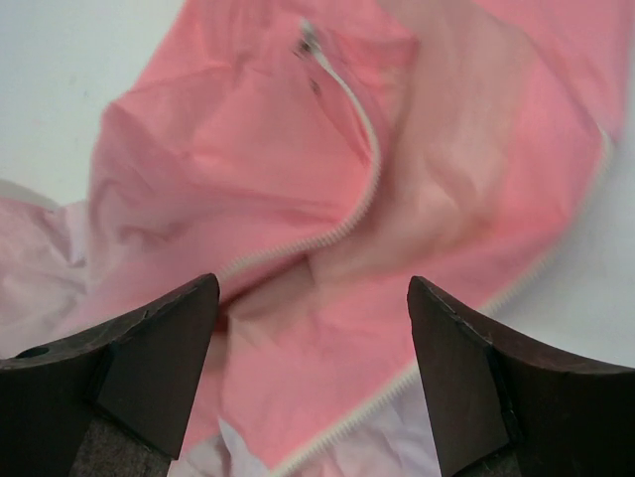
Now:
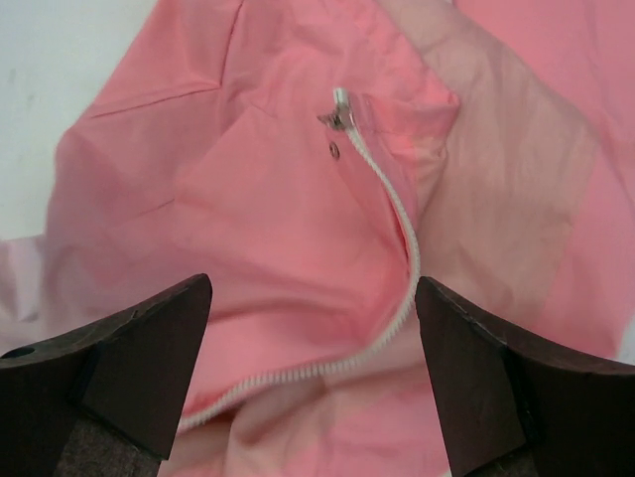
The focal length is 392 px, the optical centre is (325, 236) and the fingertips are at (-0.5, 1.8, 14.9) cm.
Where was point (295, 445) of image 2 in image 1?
[286, 323]
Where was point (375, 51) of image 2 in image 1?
[345, 8]
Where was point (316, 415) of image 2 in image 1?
[304, 302]
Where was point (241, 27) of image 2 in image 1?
[242, 9]
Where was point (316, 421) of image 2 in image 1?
[304, 306]
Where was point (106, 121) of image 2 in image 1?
[140, 96]
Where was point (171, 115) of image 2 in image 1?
[190, 89]
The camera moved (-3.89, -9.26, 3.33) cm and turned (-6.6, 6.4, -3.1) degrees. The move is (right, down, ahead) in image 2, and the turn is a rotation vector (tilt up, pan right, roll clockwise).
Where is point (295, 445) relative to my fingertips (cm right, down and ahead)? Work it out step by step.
In image 1: (286, 323)
Lens distortion: small
Corrected for the turn = (286, 323) rotated by (6.6, -6.4, 3.1) degrees = (239, 274)
Shift in y = 274 - 445 = -171 px
Pixels from centre = 274 - 236 = 38 px
Depth = (focal length * move down - pixels from centre * move ahead) / shift = (392 * (-9.26) - 38 * 3.33) / (-171) = (-3629.92 - 126.54) / (-171) = -3756.46 / (-171) = 22.0 cm
Right of the camera ≈ -1.7 cm
Down from the camera ≈ 11.9 cm
Offset = (right, down, depth) - fingertips = (-1.7, 11.9, 22.0) - (-0.5, 1.8, 14.9) = (-1.2, 10.1, 7.1) cm
Between the fingers? no
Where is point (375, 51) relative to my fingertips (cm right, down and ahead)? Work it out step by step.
In image 1: (345, 8)
Lens distortion: small
Corrected for the turn = (345, 8) rotated by (6.6, -6.4, 3.1) degrees = (316, -56)
Shift in y = -56 - 51 = -107 px
Pixels from centre = -56 - 236 = -292 px
Depth = (focal length * move down - pixels from centre * move ahead) / shift = (392 * (-9.26) - (-292) * 3.33) / (-107) = (-3629.92 - (-972.36)) / (-107) = -2657.56 / (-107) = 24.8 cm
Right of the camera ≈ 3.2 cm
Down from the camera ≈ -11.9 cm
Offset = (right, down, depth) - fingertips = (3.2, -11.9, 24.8) - (-0.5, 1.8, 14.9) = (3.7, -13.7, 9.9) cm
Between the fingers? no
